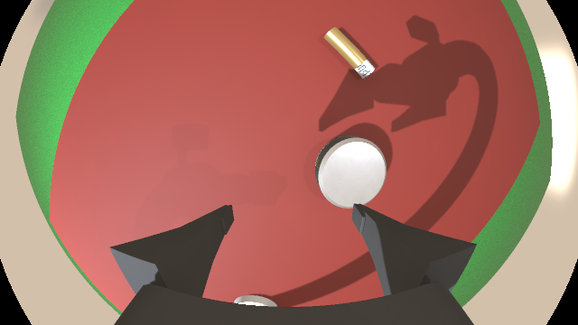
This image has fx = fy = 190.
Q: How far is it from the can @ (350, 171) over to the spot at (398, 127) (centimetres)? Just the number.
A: 10.2
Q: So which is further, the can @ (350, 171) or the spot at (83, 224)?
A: spot at (83, 224)
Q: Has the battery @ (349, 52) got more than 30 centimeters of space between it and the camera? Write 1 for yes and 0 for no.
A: 0
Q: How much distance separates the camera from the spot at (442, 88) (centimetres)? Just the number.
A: 21.1
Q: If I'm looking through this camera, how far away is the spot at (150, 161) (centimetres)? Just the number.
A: 23.1
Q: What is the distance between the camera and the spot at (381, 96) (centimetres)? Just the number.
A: 21.6
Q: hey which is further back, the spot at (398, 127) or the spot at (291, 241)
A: spot at (291, 241)
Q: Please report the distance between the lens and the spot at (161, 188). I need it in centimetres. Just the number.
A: 24.1
